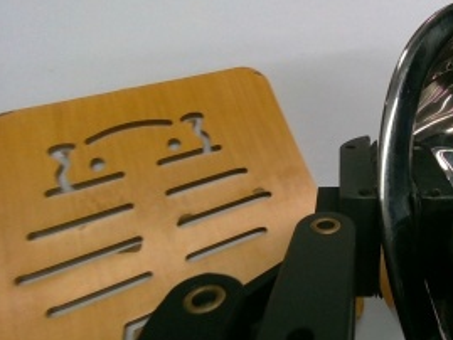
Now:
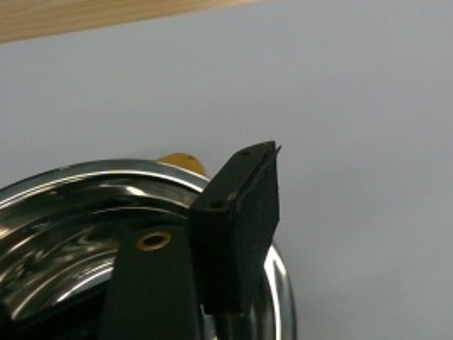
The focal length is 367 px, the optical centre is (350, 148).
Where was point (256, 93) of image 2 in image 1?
[317, 22]
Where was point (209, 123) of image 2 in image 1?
[273, 44]
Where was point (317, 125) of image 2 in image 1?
[377, 61]
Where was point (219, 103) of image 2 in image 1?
[282, 26]
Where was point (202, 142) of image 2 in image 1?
[268, 61]
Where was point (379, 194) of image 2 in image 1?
hidden
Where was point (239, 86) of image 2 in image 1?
[300, 13]
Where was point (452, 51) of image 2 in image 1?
out of view
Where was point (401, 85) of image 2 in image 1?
hidden
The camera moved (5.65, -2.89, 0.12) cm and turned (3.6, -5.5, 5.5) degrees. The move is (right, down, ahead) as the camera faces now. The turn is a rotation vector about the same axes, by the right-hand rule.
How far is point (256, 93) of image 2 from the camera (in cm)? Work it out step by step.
In image 1: (317, 22)
Lens distortion: small
Without the rotation = (317, 22) rotated by (-3.6, 5.5, -5.5) degrees = (342, 50)
Disparity in x = 342 - 256 = 86 px
Pixels from centre = 342 - 350 = -8 px
Depth = (focal length * move right - pixels from centre * move ahead) / disparity = (367 * 5.65 - (-8) * 0.12) / 86 = (2073.55 - (-0.96)) / 86 = 2074.51 / 86 = 24.1 cm
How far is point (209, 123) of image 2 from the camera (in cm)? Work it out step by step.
In image 1: (273, 44)
Lens distortion: small
Without the rotation = (273, 44) rotated by (-3.6, 5.5, -5.5) degrees = (302, 76)
Disparity in x = 302 - 209 = 93 px
Pixels from centre = 302 - 350 = -48 px
Depth = (focal length * move right - pixels from centre * move ahead) / disparity = (367 * 5.65 - (-48) * 0.12) / 93 = (2073.55 - (-5.76)) / 93 = 2079.31 / 93 = 22.4 cm
